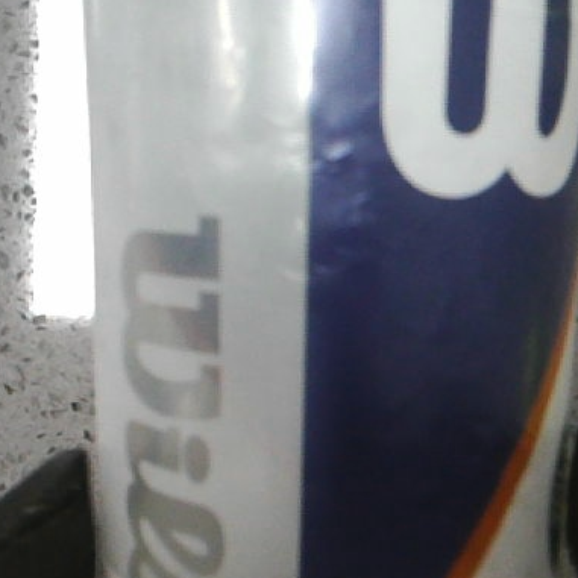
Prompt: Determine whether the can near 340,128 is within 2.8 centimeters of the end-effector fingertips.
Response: no

